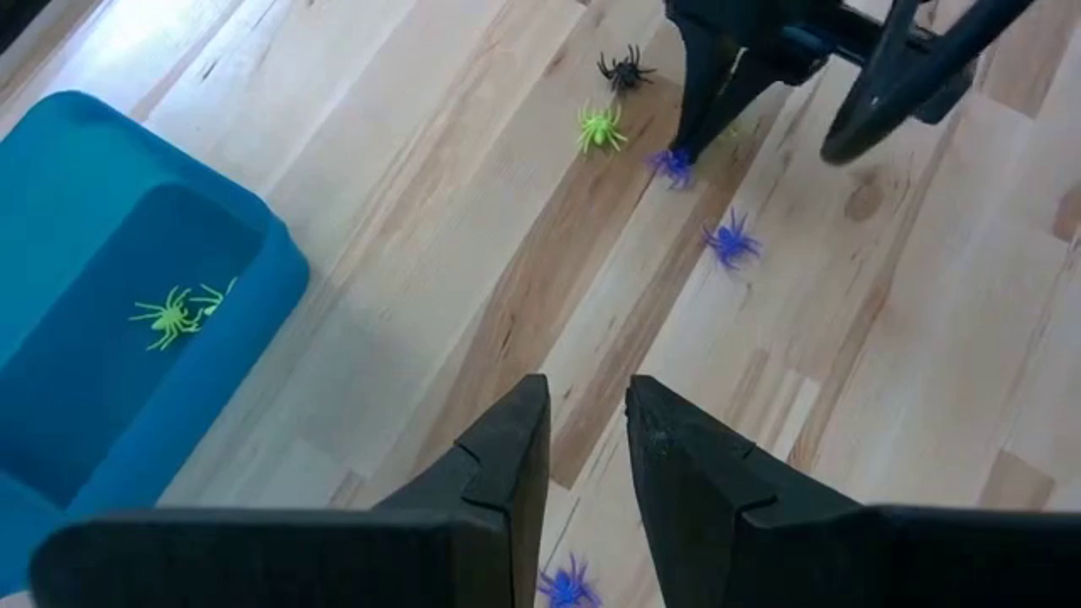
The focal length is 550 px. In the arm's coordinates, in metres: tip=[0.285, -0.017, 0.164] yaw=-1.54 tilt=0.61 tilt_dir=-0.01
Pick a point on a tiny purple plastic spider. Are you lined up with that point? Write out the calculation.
Tiny purple plastic spider: at (669, 161)
Going straight down, the gripper lands at: (555, 433)
Offset right in the image ≈ 0.066 m
Offset up in the image ≈ 0.151 m
Image right, in the arm's axes = (cos(yaw), sin(yaw)) = (cos(-1.54), sin(-1.54)) = (0.031, -1.000)
Image up, in the arm's axes = (-sin(yaw), cos(yaw)) = (1.000, 0.031)
Move = offset right × image right + offset up × image up = 0.066 × (0.031, -1.000) + 0.151 × (1.000, 0.031) = (0.153, -0.061) m
Target = tip + move = (0.285, -0.017) + (0.153, -0.061) = (0.438, -0.078) m
Length of the move = √(0.153² + (-0.061)²) = 0.165 m
Lined up (within 0.02 m)? 0.165 ≥ 0.02, so no
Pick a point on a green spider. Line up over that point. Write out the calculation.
Green spider: at (171, 323)
Going straight down, the gripper lands at: (555, 433)
Offset right in the image ≈ -0.200 m
Offset up in the image ≈ 0.055 m
Image right, in the arm's axes = (cos(yaw), sin(yaw)) = (cos(-1.54), sin(-1.54)) = (0.031, -1.000)
Image up, in the arm's axes = (-sin(yaw), cos(yaw)) = (1.000, 0.031)
Move = offset right × image right + offset up × image up = -0.200 × (0.031, -1.000) + 0.055 × (1.000, 0.031) = (0.049, 0.202) m
Target = tip + move = (0.285, -0.017) + (0.049, 0.202) = (0.334, 0.185) m
Length of the move = √(0.049² + 0.202²) = 0.208 m
Already lined up (within 0.02 m)? 0.208 ≥ 0.02, so no
